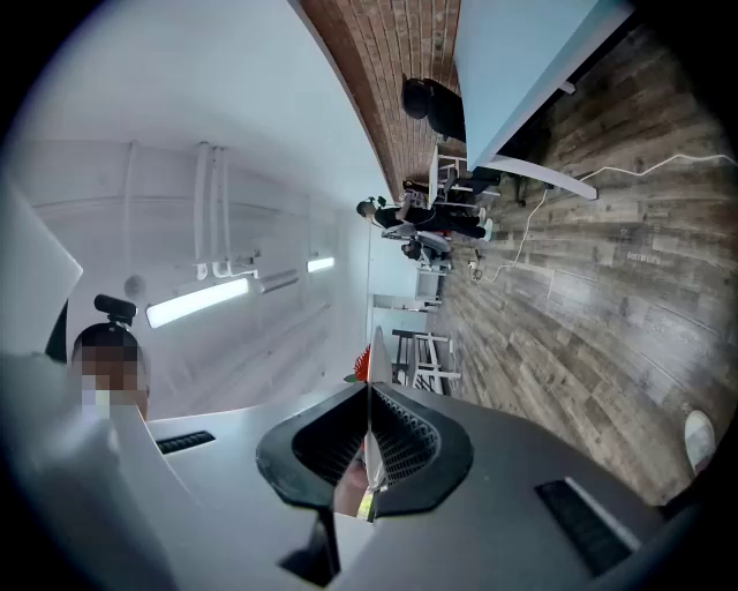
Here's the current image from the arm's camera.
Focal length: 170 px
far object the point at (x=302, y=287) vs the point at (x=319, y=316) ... The point at (x=319, y=316)
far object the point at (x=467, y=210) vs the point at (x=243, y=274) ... The point at (x=467, y=210)
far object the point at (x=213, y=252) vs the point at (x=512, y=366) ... The point at (x=213, y=252)
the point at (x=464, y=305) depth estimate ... 257 centimetres
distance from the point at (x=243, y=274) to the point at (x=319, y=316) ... 283 centimetres
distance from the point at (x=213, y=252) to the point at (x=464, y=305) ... 334 centimetres
